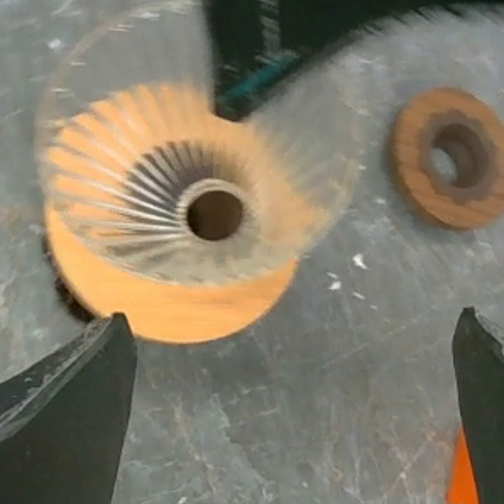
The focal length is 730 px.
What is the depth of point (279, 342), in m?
0.44
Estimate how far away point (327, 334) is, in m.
0.46
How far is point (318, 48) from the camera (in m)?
0.22
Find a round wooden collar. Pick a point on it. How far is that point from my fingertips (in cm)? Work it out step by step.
Where the fingertips would meet: at (293, 330), depth ≈ 15.0 cm
Round wooden collar: at (445, 122), depth ≈ 49.8 cm
Ahead = object depth - fingertip depth = 49.8 - 15.0 = 34.8 cm
Right of the fingertips ≈ 10.0 cm
Down from the fingertips ≈ -10.2 cm
Total distance = √(ahead² + right² + down²) = √(34.8² + 10.0² + (-10.2)²) = 37.6 cm
